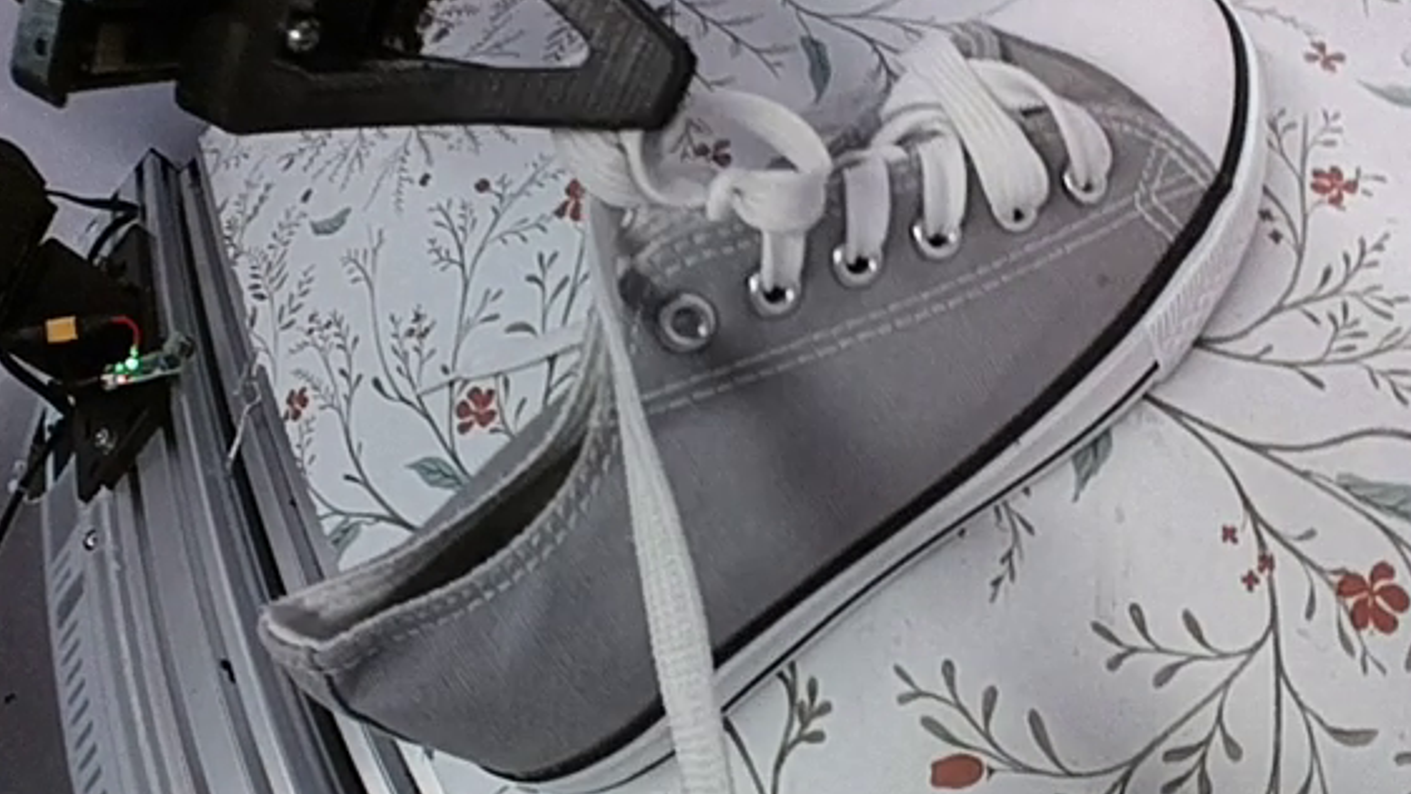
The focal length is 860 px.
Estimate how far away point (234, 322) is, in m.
0.335
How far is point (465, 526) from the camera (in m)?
0.151
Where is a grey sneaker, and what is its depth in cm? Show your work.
Position in the image: (849, 340)
Opposite edges: (588, 190), (961, 518)
Apparent size = sqrt((961 - 588)**2 + (518 - 190)**2) = 497 px
True size ~ 9.3 cm
Depth = focal length * true size / apparent size = 860 * 9.3 / 497 = 16.1 cm
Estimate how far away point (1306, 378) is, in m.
0.157
